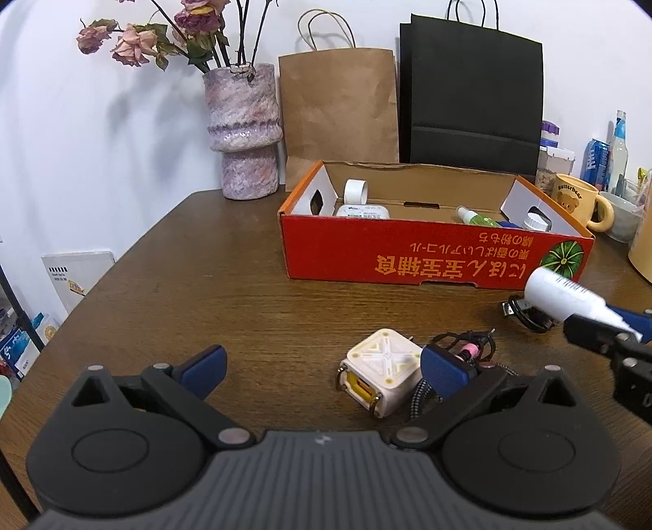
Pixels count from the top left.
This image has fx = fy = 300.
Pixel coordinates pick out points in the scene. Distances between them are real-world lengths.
The Euclidean distance from point (128, 138) to point (346, 248) measures 63.7 centimetres.
Of point (128, 138) and point (469, 30), the more distant from the viewpoint is point (128, 138).
Point (483, 403) lies at roughly 7.1 centimetres from the camera.
The distance between the lens and point (397, 228) is 25.6 centimetres.
Point (346, 248) sits 27.6 centimetres from the camera.
Point (228, 67) has a depth from the camera of 38.4 centimetres.
From where the picture was taken, point (448, 303) is about 26.6 centimetres away.
